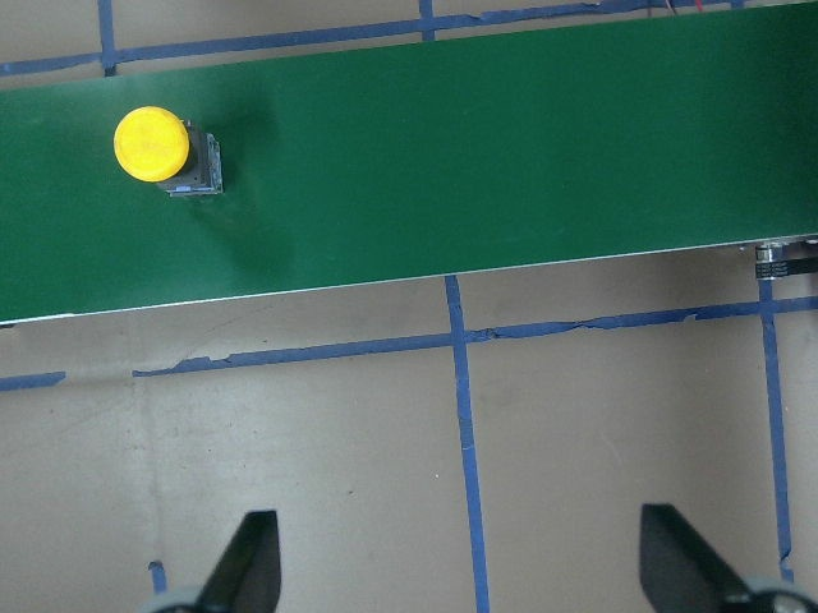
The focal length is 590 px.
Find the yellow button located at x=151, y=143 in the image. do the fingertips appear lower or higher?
Lower.
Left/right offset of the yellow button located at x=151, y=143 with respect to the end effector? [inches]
left: 6.1
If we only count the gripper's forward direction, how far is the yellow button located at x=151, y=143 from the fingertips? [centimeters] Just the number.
17.7
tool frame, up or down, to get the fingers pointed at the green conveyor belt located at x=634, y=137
up
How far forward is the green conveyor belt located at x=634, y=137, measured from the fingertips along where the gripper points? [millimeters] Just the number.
238
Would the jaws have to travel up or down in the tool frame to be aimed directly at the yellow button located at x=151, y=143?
up
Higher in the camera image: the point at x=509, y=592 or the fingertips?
The fingertips.
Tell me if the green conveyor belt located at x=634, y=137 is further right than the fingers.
Yes.
